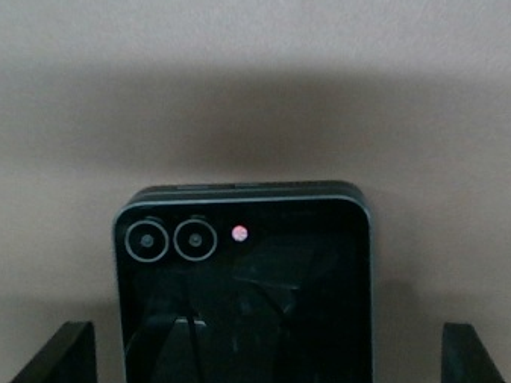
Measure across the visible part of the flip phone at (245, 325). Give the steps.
Physical size ≈ 6.7 cm
Opposite edges: (122, 330), (370, 321)
Size in the image = √((370 − 122)² + (330 − 321)²) = 248 px
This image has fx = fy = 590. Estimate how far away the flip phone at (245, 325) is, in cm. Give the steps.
Distance from the camera = focal length × physical size / size in the image = 590 × 6.7 / 248 = 15.9 cm
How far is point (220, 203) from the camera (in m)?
0.153
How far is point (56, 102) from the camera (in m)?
0.167
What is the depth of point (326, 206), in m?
0.154
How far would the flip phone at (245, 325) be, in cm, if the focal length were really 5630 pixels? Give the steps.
Distance from the camera = focal length × physical size / size in the image = 5630 × 6.7 / 248 = 152.1 cm
